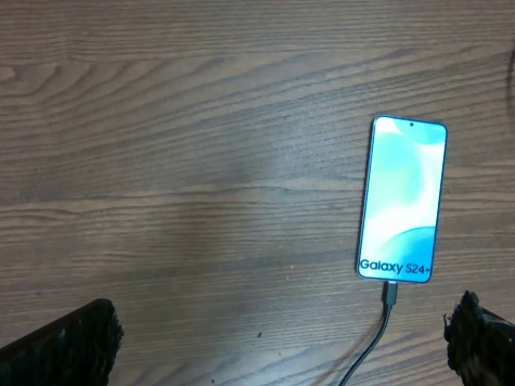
Fingertips: closer than 50 cm to the phone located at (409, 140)?
Answer:
Yes
